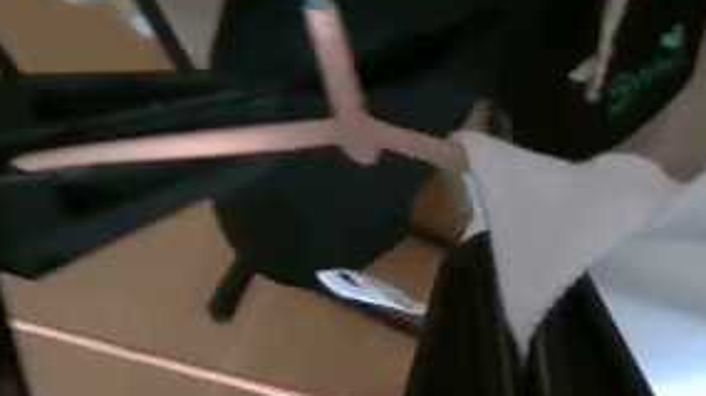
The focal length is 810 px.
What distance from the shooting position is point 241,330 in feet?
4.56

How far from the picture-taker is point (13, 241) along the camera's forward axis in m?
0.22

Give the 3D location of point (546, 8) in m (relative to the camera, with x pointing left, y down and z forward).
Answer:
(-0.112, -0.108, 0.470)

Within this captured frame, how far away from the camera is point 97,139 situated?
222mm

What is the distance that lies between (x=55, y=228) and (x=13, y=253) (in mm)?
13

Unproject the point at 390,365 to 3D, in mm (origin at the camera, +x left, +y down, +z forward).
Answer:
(-64, 280, 1326)

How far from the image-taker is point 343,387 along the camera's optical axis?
1322 millimetres

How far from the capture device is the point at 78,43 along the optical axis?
5.664 ft

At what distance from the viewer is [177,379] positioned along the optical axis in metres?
1.37

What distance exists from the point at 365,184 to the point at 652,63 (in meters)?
0.33

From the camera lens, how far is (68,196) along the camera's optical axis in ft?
0.73

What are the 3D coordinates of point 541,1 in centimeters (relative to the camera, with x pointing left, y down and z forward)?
(-10.7, -10.9, 45.9)

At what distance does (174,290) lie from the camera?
144.1 centimetres

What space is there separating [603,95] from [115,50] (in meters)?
1.21

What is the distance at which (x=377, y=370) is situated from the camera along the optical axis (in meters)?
1.33
